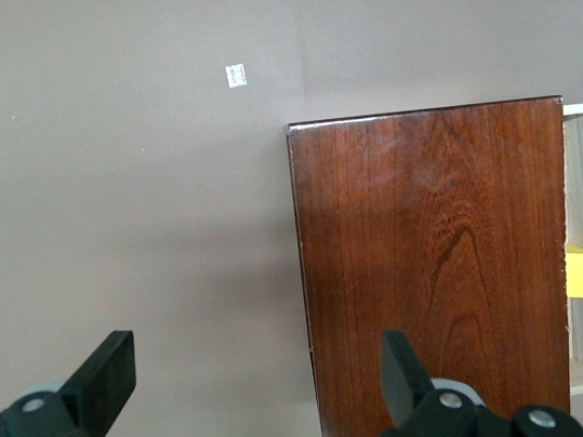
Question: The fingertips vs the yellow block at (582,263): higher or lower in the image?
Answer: lower

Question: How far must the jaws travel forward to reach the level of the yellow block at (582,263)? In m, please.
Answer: 0.282m

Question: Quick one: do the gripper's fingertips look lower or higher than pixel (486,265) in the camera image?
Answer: lower

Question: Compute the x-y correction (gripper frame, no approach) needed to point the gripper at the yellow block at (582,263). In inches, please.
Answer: 13.1in to the right / 2.0in down

